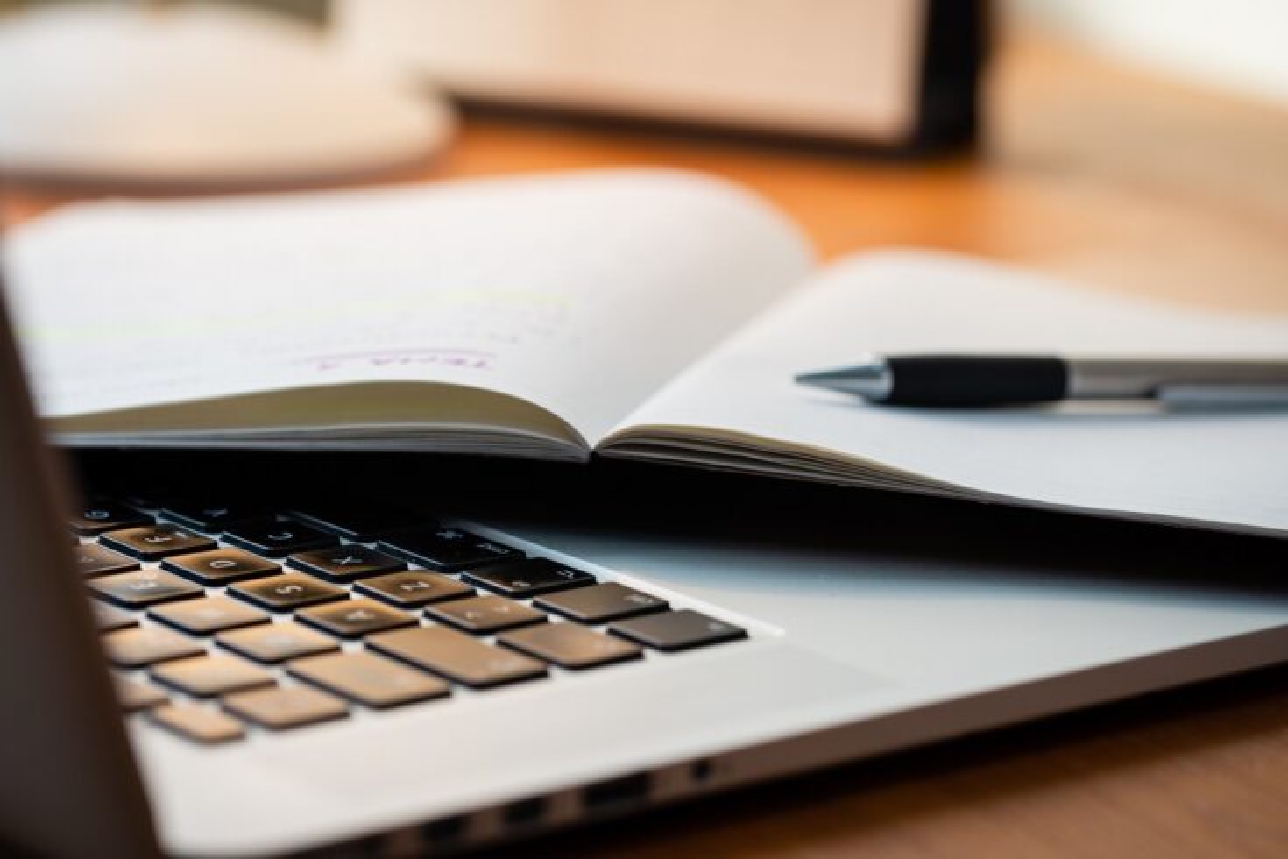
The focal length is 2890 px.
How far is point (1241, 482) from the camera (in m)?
0.52
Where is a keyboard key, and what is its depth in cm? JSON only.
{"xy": [456, 656], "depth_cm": 45.0}
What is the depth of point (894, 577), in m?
0.50
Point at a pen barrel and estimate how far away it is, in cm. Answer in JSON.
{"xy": [976, 379], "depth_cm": 56.1}
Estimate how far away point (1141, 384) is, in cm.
57.7
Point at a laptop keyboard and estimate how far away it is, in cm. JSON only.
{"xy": [342, 616], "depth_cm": 46.3}
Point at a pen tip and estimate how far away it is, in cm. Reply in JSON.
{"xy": [852, 379], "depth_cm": 55.3}
